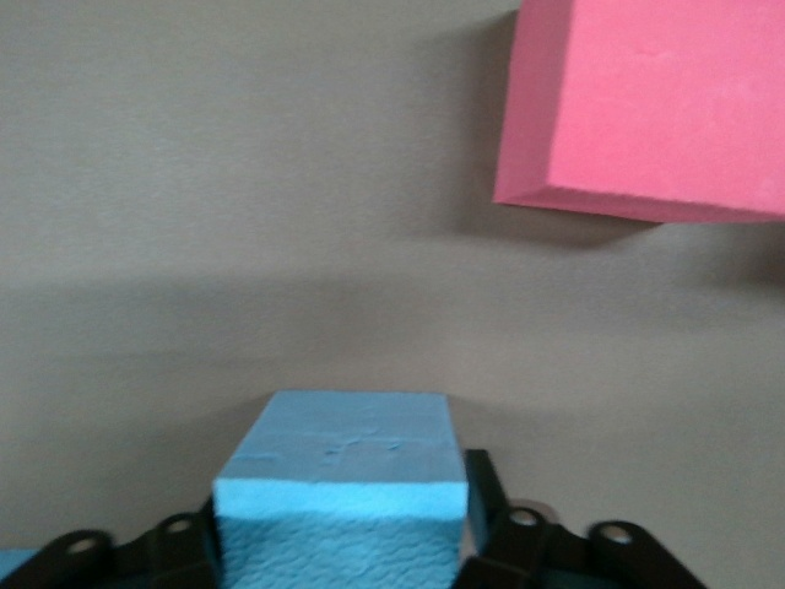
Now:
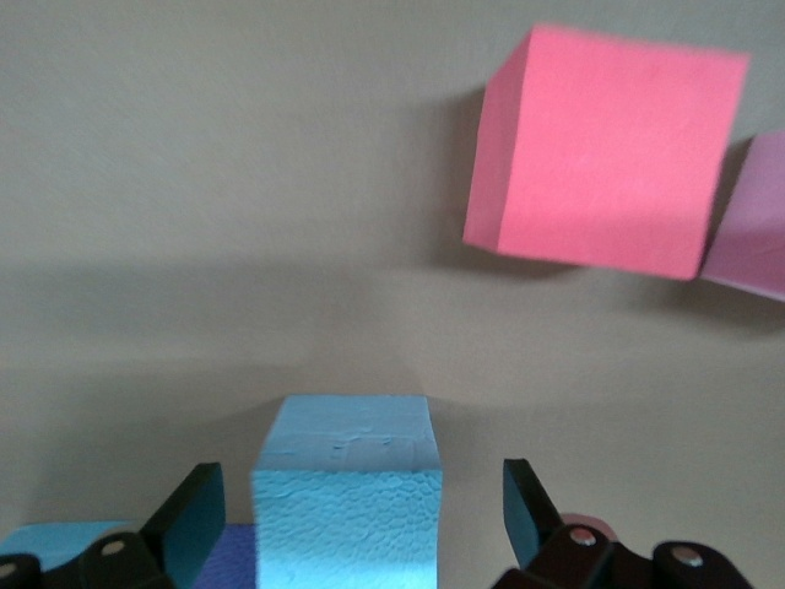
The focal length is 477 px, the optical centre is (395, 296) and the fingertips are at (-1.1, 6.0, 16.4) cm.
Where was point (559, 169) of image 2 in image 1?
[630, 70]
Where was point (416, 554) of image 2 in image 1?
out of view
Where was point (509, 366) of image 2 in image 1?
[554, 357]
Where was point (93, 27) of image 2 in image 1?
out of view
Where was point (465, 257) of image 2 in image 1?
[495, 224]
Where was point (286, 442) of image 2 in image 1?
[266, 444]
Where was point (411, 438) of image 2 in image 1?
[425, 443]
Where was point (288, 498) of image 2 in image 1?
[263, 517]
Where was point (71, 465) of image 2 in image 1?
[32, 481]
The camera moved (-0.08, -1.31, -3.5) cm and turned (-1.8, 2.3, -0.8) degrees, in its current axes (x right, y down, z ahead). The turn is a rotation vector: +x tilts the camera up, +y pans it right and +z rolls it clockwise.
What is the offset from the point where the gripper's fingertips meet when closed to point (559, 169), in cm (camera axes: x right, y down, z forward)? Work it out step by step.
Same point in image 1: (630, 70)
Lens distortion: small
With the camera's turn undone = (630, 70) rotated by (1.8, -2.3, 0.8) degrees = (613, 59)
Parallax in y = 59 - 169 = -110 px
Pixels from centre = 59 - 296 = -237 px
Depth = (focal length × move down - pixels from centre × move ahead) / parallax = (477 × (-1.31) - (-237) × (-3.5)) / (-110) = (-624.87 - 829.5) / (-110) = -1454.37 / (-110) = 13.2 cm
Right of the camera = (x - centre x) × depth / focal length = (559 - 395) × 13.2 / 477 = 4.5 cm
Down from the camera = (y - centre y) × depth / focal length = (169 - 296) × 13.2 / 477 = -3.5 cm
Offset = (right, down, depth) - fingertips = (4.5, -3.5, 13.2) - (-1.1, 6.0, 16.4) = (5.6, -9.5, -3.2) cm
Between the fingers? no
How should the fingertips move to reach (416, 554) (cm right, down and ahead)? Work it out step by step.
Same point in image 1: out of view, so can't triangulate
Depth by eye ≈ 15.0 cm
Right of the camera = (x - centre x) × depth / focal length = (416 - 395) × 15.0 / 477 = 0.7 cm
Down from the camera = (y - centre y) × depth / focal length = (554 - 296) × 15.0 / 477 = 8.1 cm
Offset = (right, down, depth) - fingertips = (0.7, 8.1, 15.0) - (-1.1, 6.0, 16.4) = (1.8, 2.1, -1.4) cm
Between the fingers? no
